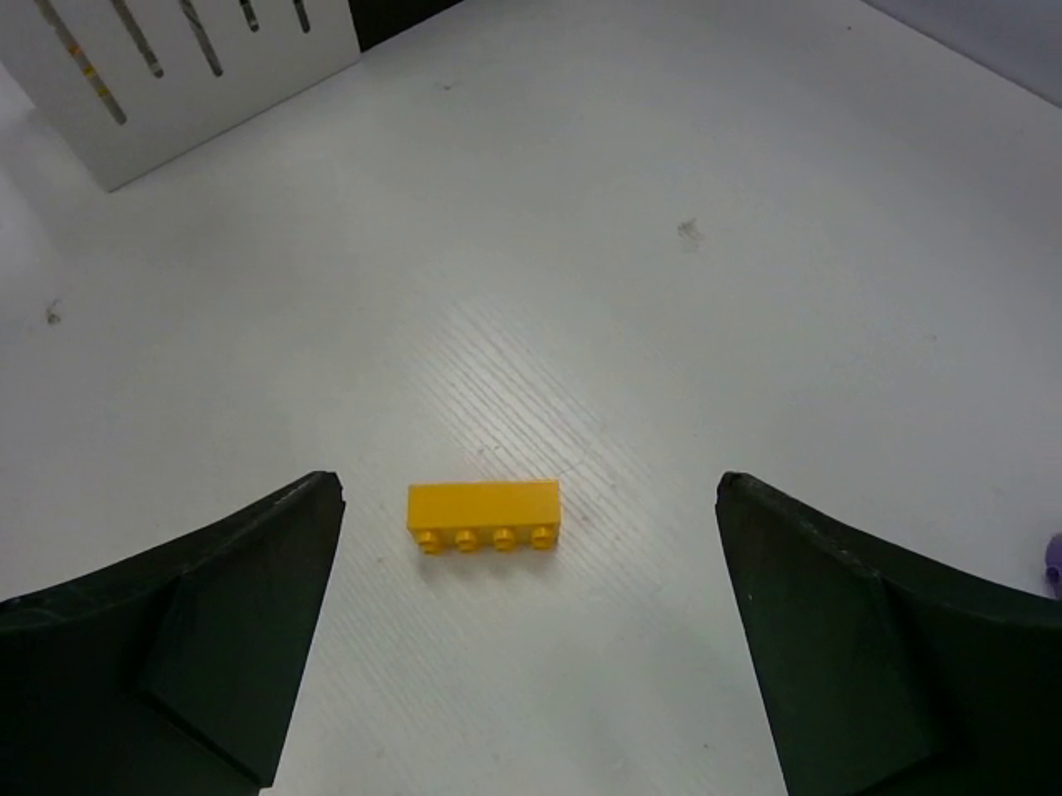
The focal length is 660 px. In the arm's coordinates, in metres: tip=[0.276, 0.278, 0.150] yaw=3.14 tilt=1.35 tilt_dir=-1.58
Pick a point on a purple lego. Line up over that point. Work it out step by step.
Purple lego: at (1052, 559)
Where the gripper would land: (529, 609)
Offset right in the image ≈ 0.228 m
Offset up in the image ≈ 0.018 m
Image right, in the arm's axes = (cos(yaw), sin(yaw)) = (cos(3.14), sin(3.14)) = (-1.000, 0.002)
Image up, in the arm's axes = (-sin(yaw), cos(yaw)) = (-0.002, -1.000)
Move = offset right * image right + offset up * image up = 0.228 * (-1.000, 0.002) + 0.018 * (-0.002, -1.000) = (-0.228, -0.018) m
New position = tip + move = (0.276, 0.278) + (-0.228, -0.018) = (0.048, 0.260) m
Distance to move = sqrt((-0.228)^2 + (-0.018)^2) = 0.229 m
Lined up before moving (within 0.02 m)? 0.229 >= 0.02, so no
